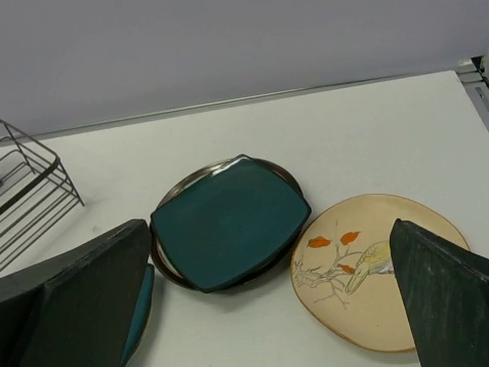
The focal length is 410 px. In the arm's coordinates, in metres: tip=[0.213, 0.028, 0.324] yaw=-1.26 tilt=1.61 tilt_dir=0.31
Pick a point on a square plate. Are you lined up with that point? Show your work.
Square plate: at (226, 225)
Where the gripper would land if lowered vertically: below the image
Gap right in the image ≈ -0.126 m
Gap up in the image ≈ 0.227 m
Image right, in the arm's axes = (cos(yaw), sin(yaw)) = (cos(-1.26), sin(-1.26)) = (0.306, -0.952)
Image up, in the arm's axes = (-sin(yaw), cos(yaw)) = (0.952, 0.306)
Move = gap right · image right + gap up · image up = -0.126 · (0.306, -0.952) + 0.227 · (0.952, 0.306) = (0.178, 0.189) m
Target = tip + move = (0.213, 0.028) + (0.178, 0.189) = (0.391, 0.217) m
Length of the move = √(0.178² + 0.189²) = 0.260 m
Lined up (within 0.02 m)? 0.260 ≥ 0.02, so no
